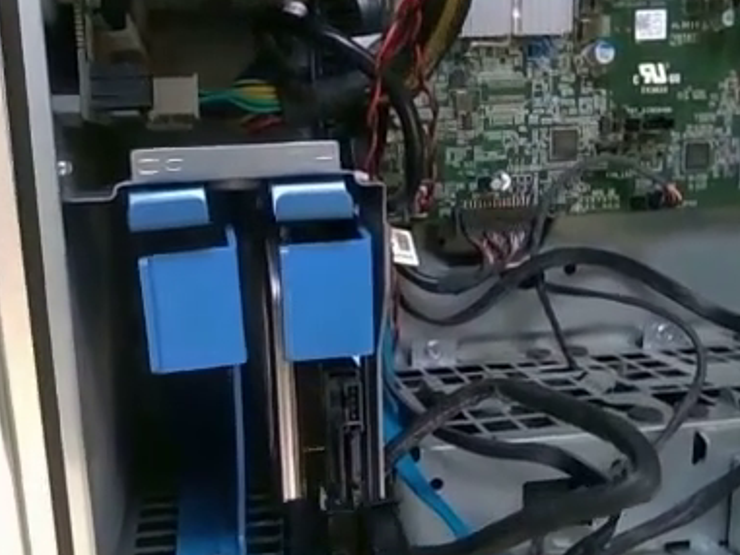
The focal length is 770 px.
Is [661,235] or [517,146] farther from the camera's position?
[661,235]

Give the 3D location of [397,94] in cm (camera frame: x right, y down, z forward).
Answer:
(0.8, -5.5, 23.7)

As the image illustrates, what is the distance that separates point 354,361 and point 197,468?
0.12 metres

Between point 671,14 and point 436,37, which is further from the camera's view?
point 671,14

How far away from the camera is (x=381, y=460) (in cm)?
18.7

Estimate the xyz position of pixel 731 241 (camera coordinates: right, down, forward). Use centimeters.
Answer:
(16.2, -1.6, 36.8)

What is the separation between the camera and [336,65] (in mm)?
246

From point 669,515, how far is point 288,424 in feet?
0.48

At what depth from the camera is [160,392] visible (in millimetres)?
298

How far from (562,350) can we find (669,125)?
0.332 ft

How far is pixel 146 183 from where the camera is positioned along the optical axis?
160 mm

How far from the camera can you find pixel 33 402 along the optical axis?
0.967 feet

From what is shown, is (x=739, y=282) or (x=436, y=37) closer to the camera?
(x=436, y=37)

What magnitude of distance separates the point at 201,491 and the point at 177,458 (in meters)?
0.03

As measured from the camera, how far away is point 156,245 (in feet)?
0.53

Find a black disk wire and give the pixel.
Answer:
(340, 424)

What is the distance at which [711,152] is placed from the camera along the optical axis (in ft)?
1.13

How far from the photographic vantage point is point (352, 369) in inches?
7.03
